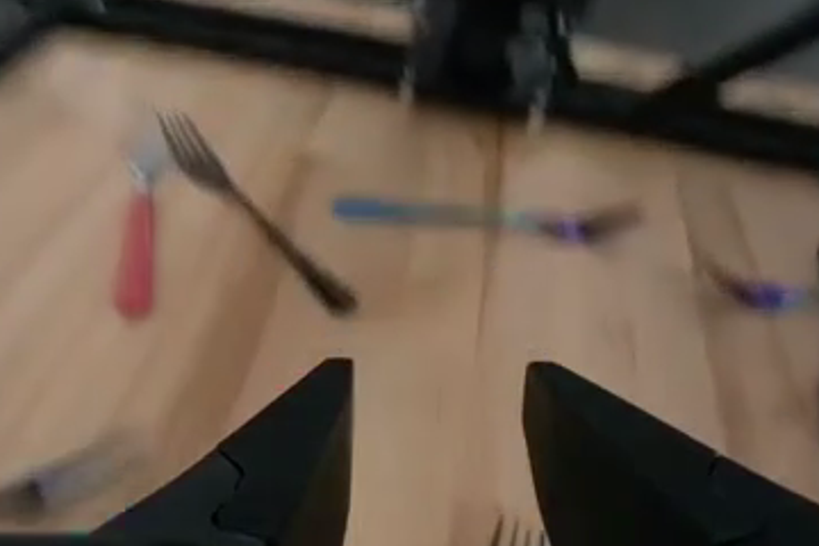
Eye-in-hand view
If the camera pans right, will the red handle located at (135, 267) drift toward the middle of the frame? No.
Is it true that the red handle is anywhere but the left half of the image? No.
